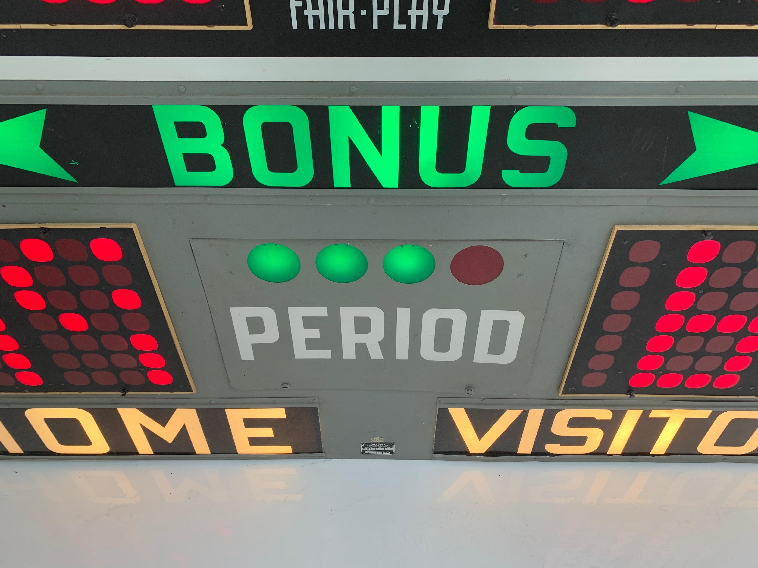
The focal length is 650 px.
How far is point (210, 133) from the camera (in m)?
0.715
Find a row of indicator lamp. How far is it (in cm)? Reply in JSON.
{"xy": [393, 263], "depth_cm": 80.9}
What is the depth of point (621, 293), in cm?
81.3
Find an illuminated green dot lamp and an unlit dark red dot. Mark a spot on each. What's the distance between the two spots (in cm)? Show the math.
Illuminated green dot lamp: pixel (408, 263), depth ~ 80.9 cm
Unlit dark red dot: pixel (477, 265), depth ~ 80.7 cm
Offset across the image ~ 8.4 cm
Depth offset = 80.9 - 80.7 = 0.2 cm
Total distance = sqrt(offset across the image**2 + depth offset**2) = sqrt(8.4**2 + 0.2**2) = 8.4 cm
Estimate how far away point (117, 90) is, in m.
0.692
